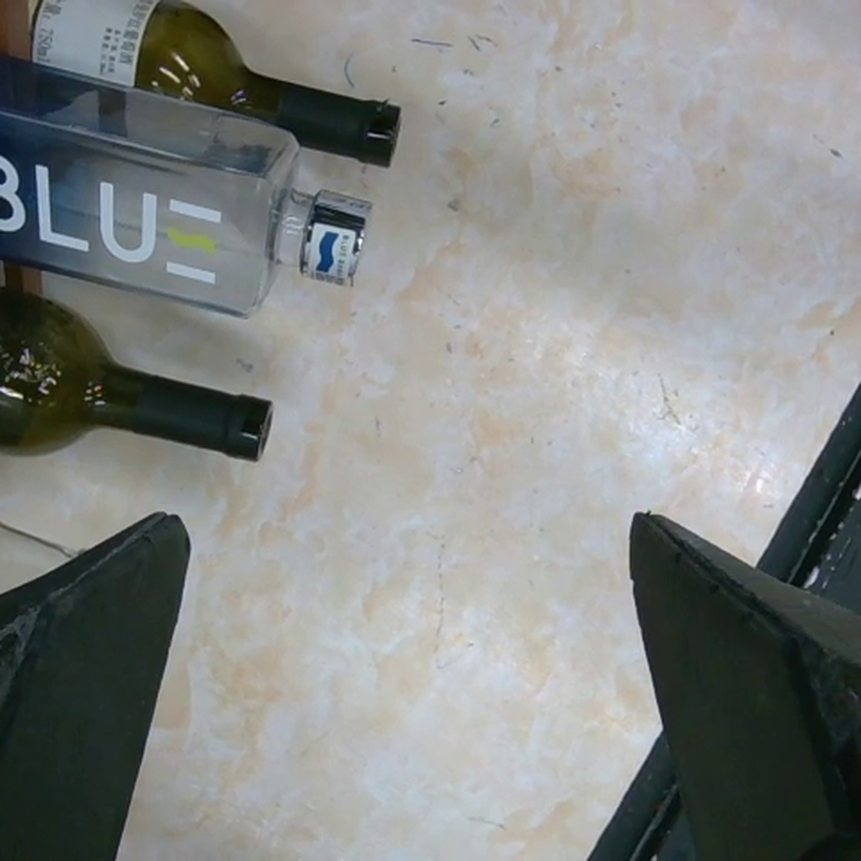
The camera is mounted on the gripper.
If the photo is trimmed a little at a time from the top, which of the dark green bottle at (61,386) or the blue bottle at (79,189) gets cut off first?

the blue bottle

To extend this photo's scene beyond the gripper, continuing away from the blue bottle at (79,189), should I add canvas on the right or left edge?

right

